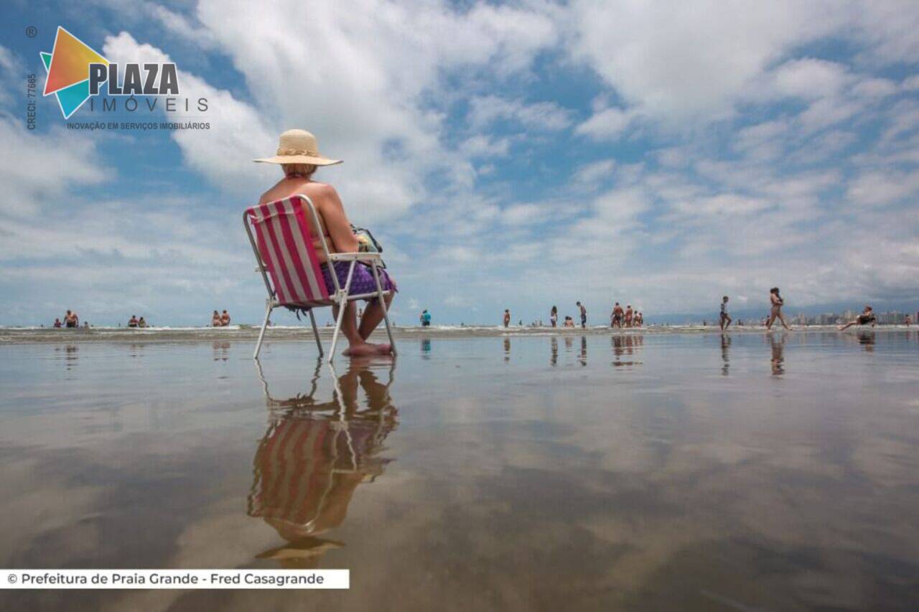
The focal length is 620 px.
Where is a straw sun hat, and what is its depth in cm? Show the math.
Pixel: (299, 150)
Edge pixels: (253, 160), (341, 161)
Size in the image = √((341 - 253)² + (161 - 160)²) = 88 px
True size ≈ 41.5 cm
Distance from the camera = focal length · true size / size in the image = 620 · 41.5 / 88 = 292.4 cm
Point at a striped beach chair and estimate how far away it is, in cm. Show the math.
Pixel: (301, 264)
Edge pixels: (258, 205), (393, 354)
Size in the image = √((393 - 258)² + (354 - 205)²) = 201 px
True size ≈ 91.0 cm
Distance from the camera = focal length · true size / size in the image = 620 · 91.0 / 201 = 280.7 cm
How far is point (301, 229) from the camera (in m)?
2.670
